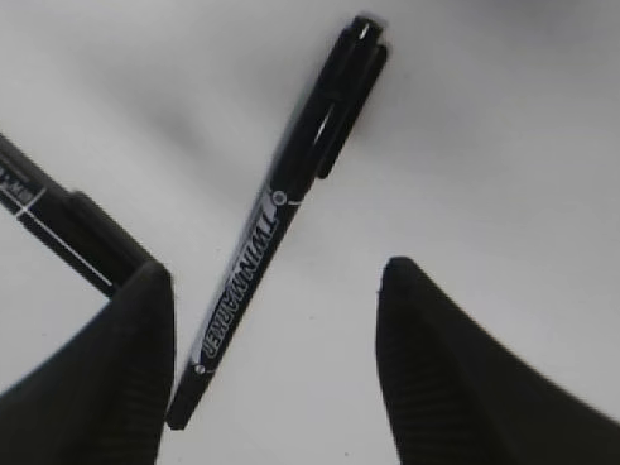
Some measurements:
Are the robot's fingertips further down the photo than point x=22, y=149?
yes
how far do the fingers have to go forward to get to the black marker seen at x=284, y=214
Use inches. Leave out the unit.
1.8
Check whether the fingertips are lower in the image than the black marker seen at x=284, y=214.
yes
